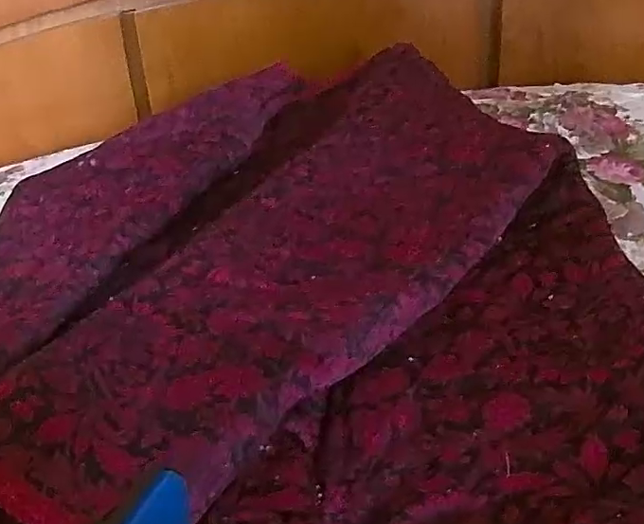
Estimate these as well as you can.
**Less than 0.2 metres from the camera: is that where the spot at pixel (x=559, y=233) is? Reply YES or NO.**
NO

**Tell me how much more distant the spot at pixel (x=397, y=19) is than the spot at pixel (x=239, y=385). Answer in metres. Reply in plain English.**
0.396 metres behind.

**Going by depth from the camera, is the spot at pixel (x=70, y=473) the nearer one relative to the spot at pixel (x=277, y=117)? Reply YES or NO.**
YES

